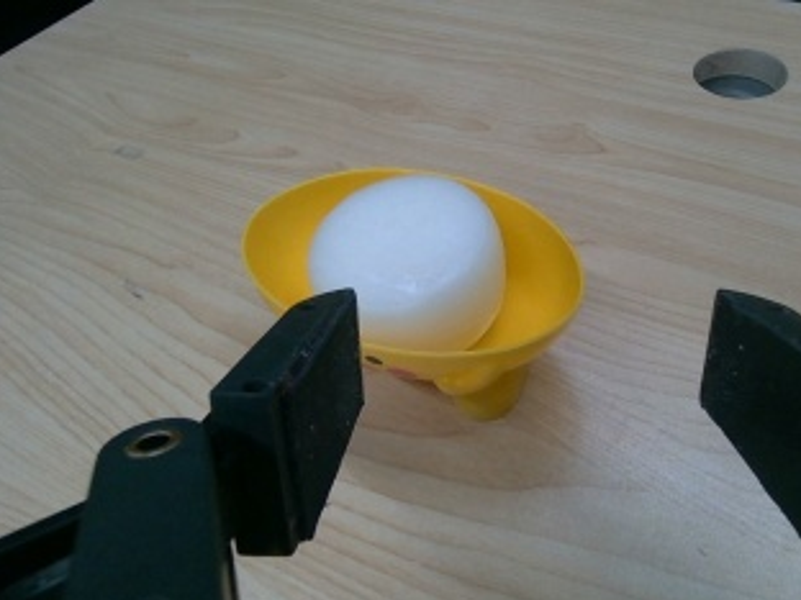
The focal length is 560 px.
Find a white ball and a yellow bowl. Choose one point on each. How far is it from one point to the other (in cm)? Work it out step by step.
White ball: pixel (406, 247), depth ≈ 17.7 cm
Yellow bowl: pixel (478, 375), depth ≈ 17.1 cm
Offset across the image ≈ 4.6 cm
Depth offset = 17.7 - 17.1 = 0.6 cm
Straight-line distance = √(offset across the image² + depth offset²) = √(4.6² + 0.6²) = 4.6 cm
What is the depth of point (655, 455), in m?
0.19
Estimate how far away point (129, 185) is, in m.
0.33
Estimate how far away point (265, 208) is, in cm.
21.1
